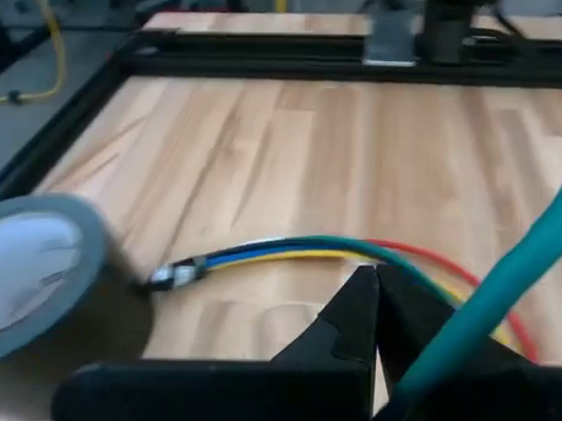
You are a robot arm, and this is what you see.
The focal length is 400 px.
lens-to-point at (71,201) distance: 24.5 cm
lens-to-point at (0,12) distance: 297.6 cm
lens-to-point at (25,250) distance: 26.0 cm
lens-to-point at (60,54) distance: 246.4 cm
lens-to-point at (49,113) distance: 204.1 cm
